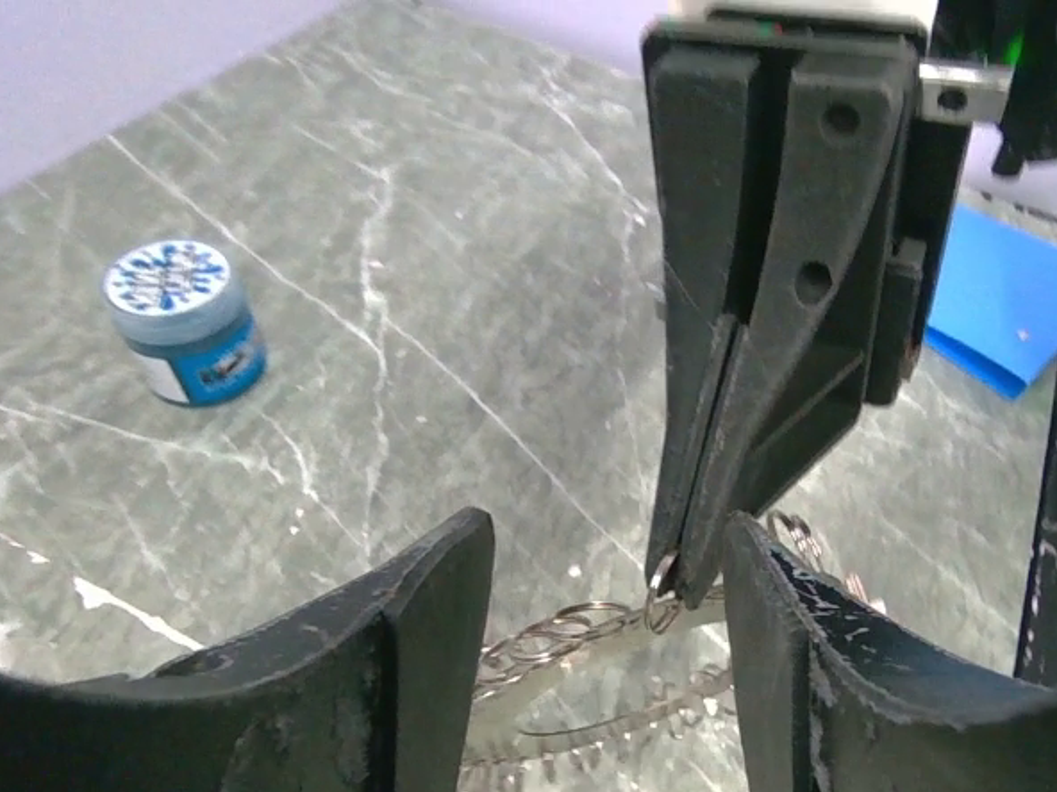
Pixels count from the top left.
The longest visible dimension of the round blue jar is 3.6 in.
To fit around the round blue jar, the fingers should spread 2.4 in.
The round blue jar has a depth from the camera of 15.4 in.
